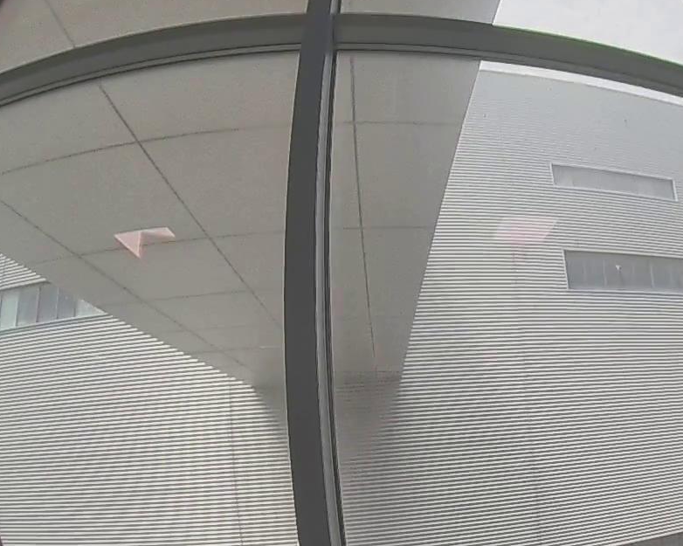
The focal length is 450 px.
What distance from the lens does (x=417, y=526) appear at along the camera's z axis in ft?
2.940

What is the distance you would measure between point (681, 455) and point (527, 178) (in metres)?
0.863

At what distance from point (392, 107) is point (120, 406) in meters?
1.026

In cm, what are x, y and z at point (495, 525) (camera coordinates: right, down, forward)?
(32.7, 56.3, 87.3)

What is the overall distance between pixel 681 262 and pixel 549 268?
1.395ft

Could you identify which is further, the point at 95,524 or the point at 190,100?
the point at 190,100

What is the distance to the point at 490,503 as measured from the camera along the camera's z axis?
894 millimetres

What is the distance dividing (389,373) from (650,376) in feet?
2.228

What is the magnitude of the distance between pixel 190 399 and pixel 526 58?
1.307 metres

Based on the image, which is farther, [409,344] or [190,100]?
[190,100]

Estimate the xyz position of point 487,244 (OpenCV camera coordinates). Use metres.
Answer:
(0.359, -0.082, 1.129)

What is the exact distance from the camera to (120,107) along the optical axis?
52.83 inches

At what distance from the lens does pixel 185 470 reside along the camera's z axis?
99.9cm

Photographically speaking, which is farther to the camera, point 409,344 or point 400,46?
point 400,46

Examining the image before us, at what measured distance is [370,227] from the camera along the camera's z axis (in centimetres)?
116.8

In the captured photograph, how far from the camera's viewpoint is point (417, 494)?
36.35 inches

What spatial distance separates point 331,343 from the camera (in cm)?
107.0

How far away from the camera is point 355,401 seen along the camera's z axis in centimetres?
101.6

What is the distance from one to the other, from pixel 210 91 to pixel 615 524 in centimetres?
157.5

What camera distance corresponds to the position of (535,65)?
1326 mm

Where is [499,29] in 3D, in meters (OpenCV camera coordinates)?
(0.412, -0.752, 1.295)
